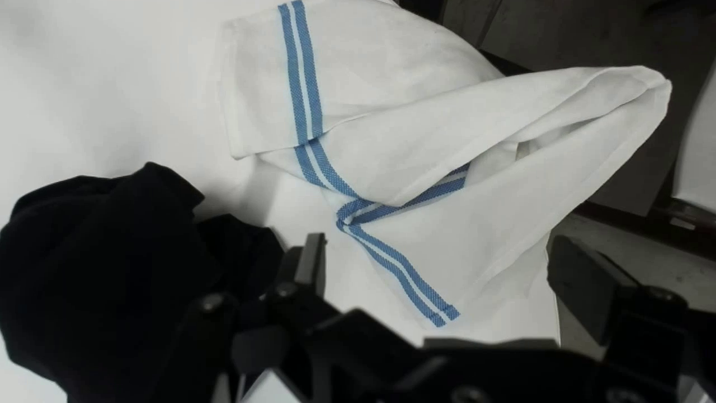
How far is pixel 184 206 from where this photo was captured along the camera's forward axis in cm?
30.4

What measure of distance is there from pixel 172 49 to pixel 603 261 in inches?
16.44

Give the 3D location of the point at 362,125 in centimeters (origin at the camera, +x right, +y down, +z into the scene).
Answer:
(0.5, -6.4, 34.3)

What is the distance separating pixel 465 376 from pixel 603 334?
72 mm

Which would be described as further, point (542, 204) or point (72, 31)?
point (72, 31)

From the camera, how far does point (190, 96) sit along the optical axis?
41.1cm

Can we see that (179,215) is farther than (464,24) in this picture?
No

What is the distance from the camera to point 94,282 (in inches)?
10.33

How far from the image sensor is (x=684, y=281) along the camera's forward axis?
1295mm

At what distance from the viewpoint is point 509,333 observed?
39.5 centimetres

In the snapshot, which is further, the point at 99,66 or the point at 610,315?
the point at 99,66

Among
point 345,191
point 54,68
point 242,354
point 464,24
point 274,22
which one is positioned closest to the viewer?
point 242,354

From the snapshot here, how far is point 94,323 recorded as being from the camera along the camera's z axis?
264mm

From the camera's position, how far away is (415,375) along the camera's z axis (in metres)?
0.078

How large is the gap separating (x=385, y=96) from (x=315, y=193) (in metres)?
0.115

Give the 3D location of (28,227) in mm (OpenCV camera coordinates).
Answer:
(-202, 16, 254)

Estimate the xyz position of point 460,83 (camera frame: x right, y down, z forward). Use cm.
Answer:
(9.0, -10.3, 35.6)

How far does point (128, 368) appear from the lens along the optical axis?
278mm

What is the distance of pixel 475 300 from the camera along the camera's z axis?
0.392m

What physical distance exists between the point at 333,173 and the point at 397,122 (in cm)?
6.8

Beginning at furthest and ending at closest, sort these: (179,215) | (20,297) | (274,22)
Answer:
1. (274,22)
2. (179,215)
3. (20,297)

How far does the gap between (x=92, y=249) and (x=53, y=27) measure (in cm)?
30.0

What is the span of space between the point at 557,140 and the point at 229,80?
0.292 metres
